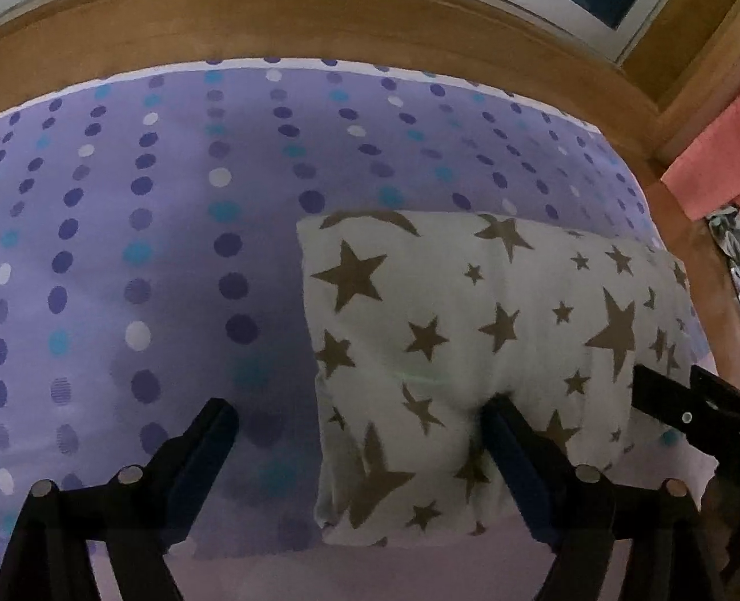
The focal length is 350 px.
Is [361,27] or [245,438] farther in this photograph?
[361,27]

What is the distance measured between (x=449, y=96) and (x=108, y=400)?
0.263 meters

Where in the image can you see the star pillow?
[474,356]

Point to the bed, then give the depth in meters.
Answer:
(143, 276), 0.112 meters

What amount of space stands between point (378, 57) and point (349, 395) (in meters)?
0.225

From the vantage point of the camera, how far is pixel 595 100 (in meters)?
0.272

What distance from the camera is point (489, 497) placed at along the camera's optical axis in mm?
105

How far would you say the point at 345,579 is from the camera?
9.7 cm

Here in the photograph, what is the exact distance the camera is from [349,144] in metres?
0.164

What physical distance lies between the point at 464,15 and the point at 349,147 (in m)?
0.148

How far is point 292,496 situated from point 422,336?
0.071m

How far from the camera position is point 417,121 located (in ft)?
0.619

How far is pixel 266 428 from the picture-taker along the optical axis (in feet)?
0.365

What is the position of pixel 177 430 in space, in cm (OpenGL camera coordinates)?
(-6.5, -4.4, -9.9)

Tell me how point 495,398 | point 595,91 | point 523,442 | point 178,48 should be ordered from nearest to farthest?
point 523,442 → point 495,398 → point 178,48 → point 595,91

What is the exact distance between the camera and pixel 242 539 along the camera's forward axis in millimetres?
94

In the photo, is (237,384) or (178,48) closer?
(237,384)

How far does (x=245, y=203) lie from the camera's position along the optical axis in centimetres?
13.6

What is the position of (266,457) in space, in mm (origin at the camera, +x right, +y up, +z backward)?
(-35, -54, -108)
